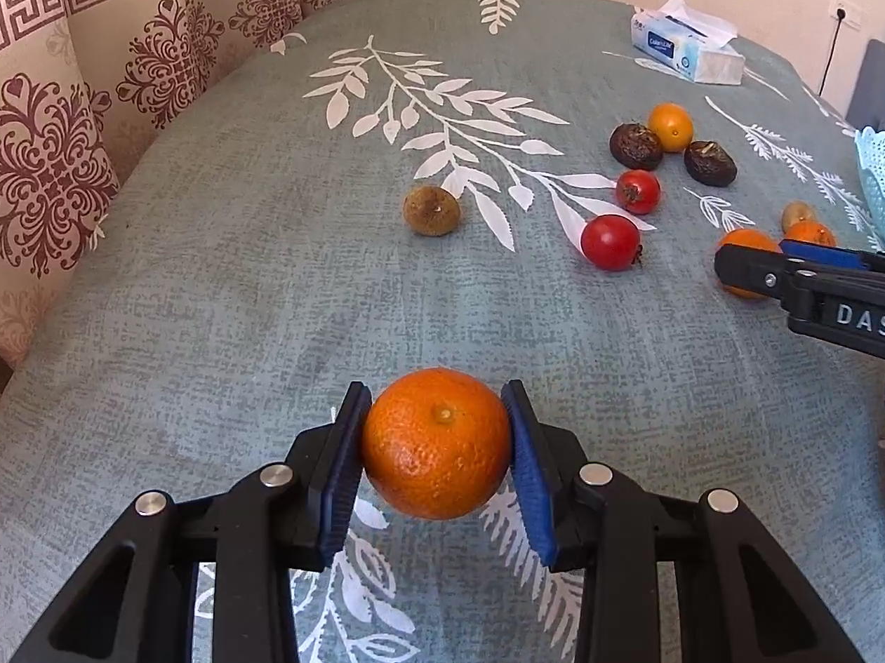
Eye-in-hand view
With the brown round fruit at (430, 210) in the right hand and the tissue box at (668, 39) in the left, each pinched across its width, which hand has the smaller gap between its fingers, right arm or left arm?
a) left arm
b) right arm
Answer: b) right arm
Would you advise leaving a smaller empty area for the brown round fruit at (430, 210) than for the tissue box at (668, 39) on a desk?
a) no
b) yes
Answer: b) yes
